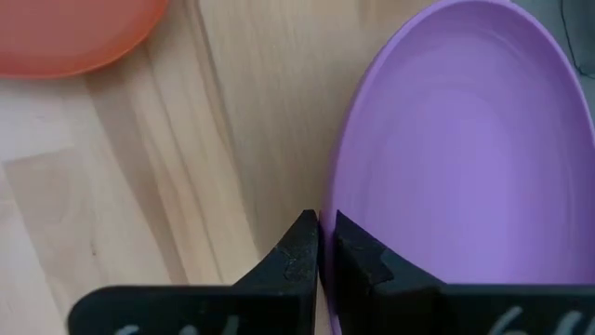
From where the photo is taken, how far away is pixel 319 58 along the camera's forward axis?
144 mm

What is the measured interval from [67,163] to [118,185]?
1.52 inches

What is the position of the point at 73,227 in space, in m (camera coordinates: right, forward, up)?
(-0.171, 0.231, -0.045)

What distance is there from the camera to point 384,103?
0.413 feet

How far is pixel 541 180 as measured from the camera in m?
0.166

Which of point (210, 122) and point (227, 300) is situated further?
point (210, 122)

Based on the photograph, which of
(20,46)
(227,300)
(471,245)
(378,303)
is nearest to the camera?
(227,300)

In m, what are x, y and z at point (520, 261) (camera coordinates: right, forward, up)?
(0.121, 0.162, -0.049)

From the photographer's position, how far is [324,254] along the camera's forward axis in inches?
3.65

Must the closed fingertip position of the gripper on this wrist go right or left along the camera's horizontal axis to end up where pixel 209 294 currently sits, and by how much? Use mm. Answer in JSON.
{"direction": "left", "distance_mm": 21}

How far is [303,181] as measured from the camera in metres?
0.141

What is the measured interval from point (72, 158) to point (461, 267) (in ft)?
0.889

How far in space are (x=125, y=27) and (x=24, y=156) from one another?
121 mm

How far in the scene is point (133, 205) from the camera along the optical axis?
24.6 centimetres

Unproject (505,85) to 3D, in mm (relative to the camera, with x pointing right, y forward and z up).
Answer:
(106, 152, 43)

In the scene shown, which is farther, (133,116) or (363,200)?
(133,116)

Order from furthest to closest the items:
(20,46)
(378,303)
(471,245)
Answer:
(20,46)
(471,245)
(378,303)

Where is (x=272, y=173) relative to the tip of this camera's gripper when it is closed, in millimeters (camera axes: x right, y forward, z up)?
(-21, 27, 17)

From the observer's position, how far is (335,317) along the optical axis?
0.089 metres

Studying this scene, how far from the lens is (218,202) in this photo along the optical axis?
0.272 metres

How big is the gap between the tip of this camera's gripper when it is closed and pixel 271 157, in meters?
0.042

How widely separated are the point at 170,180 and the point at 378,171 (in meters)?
0.193

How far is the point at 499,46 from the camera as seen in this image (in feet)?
0.470

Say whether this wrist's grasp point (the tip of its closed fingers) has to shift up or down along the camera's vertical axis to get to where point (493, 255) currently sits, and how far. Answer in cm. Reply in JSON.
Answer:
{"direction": "down", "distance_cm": 2.6}

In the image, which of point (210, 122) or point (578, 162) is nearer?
point (578, 162)

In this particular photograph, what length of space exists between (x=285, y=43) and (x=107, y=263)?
22.2 cm

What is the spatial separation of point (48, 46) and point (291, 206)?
0.218 m
